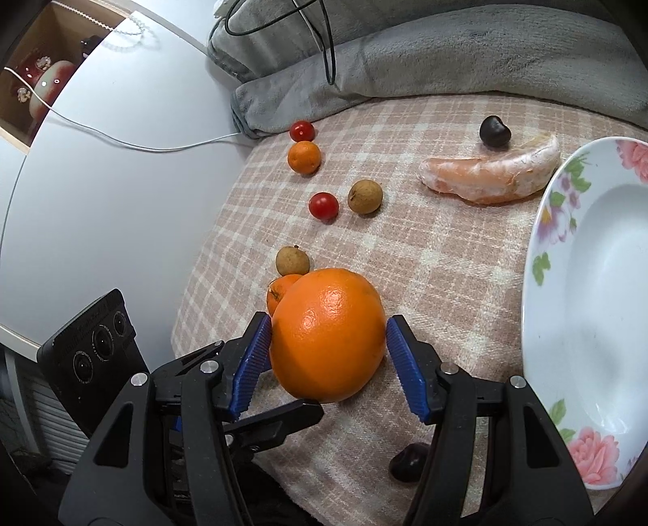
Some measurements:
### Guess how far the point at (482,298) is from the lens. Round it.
0.12 m

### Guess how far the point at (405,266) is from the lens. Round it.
0.15 m

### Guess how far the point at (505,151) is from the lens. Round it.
0.13 m

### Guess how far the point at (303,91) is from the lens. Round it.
0.28 m

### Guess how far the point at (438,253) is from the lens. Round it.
0.14 m

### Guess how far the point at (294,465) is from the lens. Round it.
0.14 m

